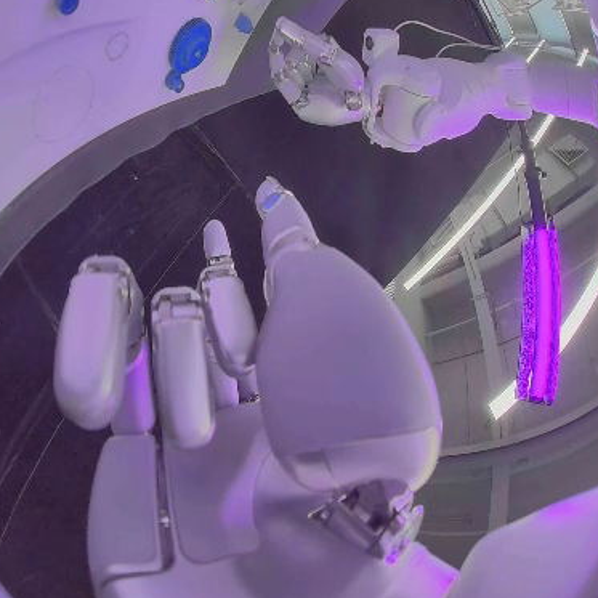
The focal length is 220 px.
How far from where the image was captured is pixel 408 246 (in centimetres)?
122.9

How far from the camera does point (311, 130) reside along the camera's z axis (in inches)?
35.12

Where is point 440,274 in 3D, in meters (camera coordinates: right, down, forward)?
(2.028, -0.231, 2.762)

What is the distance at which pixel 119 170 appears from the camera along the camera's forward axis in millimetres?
587

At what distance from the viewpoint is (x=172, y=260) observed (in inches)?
29.25

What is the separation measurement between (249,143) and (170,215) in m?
0.465

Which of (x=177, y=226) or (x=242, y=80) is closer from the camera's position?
(x=242, y=80)

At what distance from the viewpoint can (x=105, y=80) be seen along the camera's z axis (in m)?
0.103

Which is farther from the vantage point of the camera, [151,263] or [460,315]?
[460,315]

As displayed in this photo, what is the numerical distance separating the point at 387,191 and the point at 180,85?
1098 millimetres

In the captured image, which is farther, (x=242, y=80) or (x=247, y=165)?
(x=247, y=165)

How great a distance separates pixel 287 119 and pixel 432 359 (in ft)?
9.395

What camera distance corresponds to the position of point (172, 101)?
0.227 m

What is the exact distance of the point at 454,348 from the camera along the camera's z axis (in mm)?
2442

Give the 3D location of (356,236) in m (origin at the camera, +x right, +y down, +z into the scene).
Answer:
(0.329, -0.277, 1.183)

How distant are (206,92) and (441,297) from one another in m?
3.349

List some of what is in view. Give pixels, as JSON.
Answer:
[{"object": "board", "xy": [42, 114]}]

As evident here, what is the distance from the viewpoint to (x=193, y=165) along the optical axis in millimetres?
823
